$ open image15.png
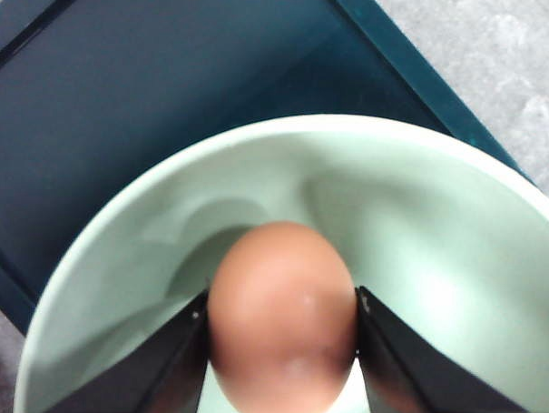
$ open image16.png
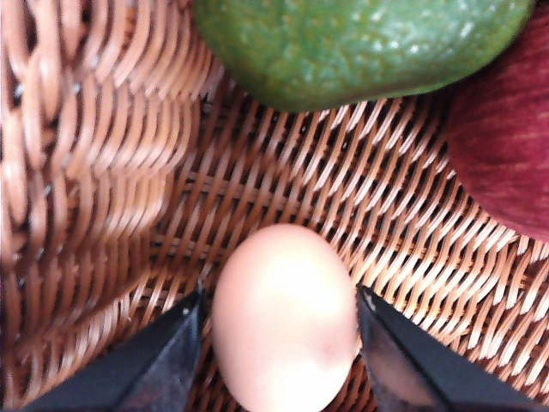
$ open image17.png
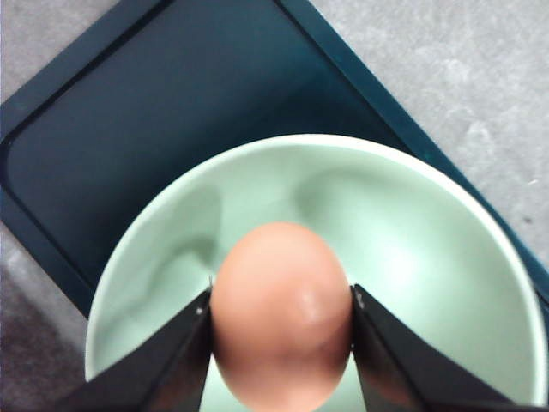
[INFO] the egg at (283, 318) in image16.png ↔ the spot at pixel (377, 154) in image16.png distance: 3 inches.
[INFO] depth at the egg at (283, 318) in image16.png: 4 inches.
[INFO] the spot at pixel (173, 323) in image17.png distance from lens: 4 inches.
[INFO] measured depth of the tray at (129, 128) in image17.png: 7 inches.
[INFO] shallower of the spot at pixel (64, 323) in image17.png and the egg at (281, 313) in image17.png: The egg at (281, 313) in image17.png.
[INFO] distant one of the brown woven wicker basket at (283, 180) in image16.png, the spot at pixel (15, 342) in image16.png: The brown woven wicker basket at (283, 180) in image16.png.
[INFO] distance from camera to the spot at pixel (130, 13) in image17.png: 7 inches.
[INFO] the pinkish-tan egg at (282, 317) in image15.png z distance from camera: 4 inches.
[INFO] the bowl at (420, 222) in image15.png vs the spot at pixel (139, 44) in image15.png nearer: The bowl at (420, 222) in image15.png.
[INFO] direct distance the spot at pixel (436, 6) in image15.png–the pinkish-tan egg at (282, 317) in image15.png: 5 inches.
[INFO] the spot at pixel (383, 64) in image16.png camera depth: 3 inches.
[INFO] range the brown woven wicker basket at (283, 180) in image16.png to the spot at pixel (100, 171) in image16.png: 2 inches.
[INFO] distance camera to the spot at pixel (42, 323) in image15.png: 4 inches.
